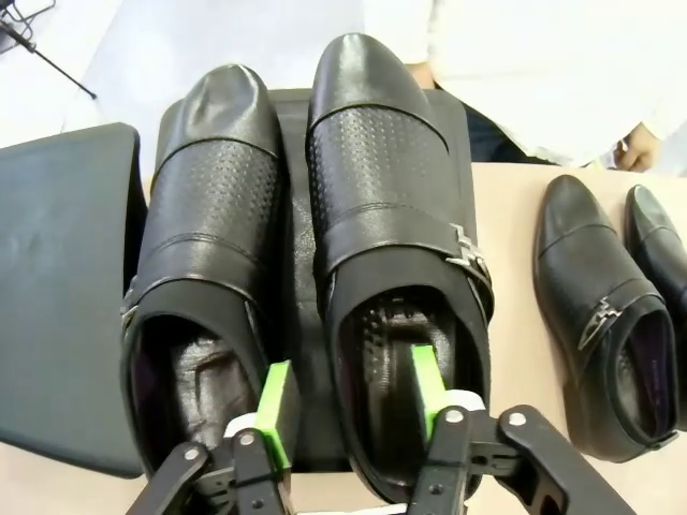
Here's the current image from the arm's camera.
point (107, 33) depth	146.7 cm
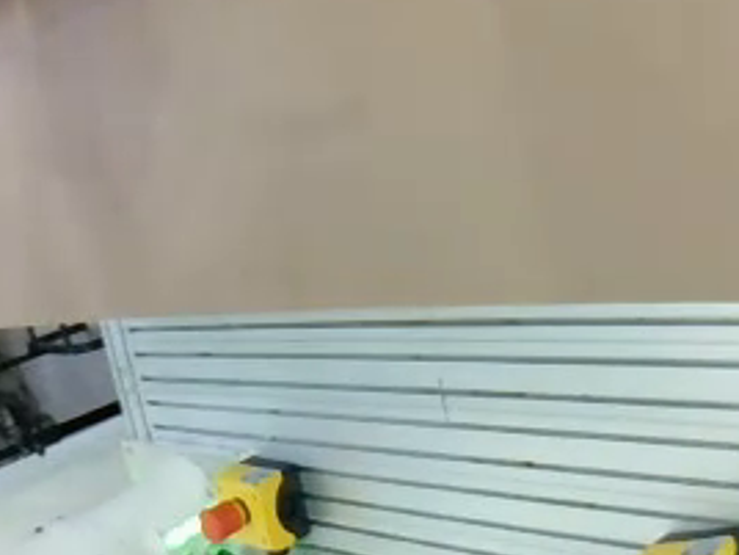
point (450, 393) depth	83.5 cm
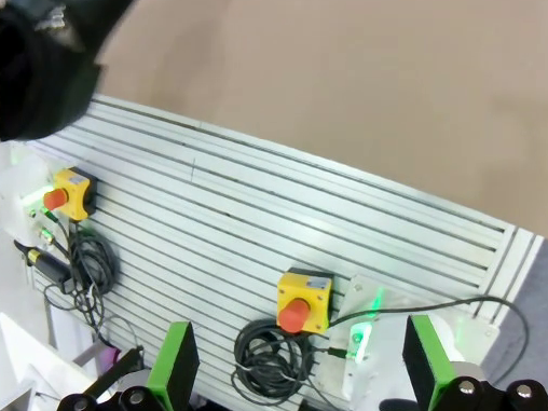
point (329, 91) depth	37.3 cm
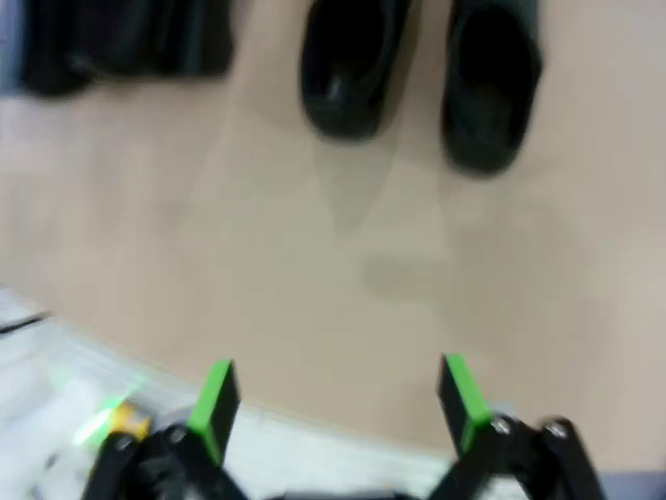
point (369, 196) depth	35.1 cm
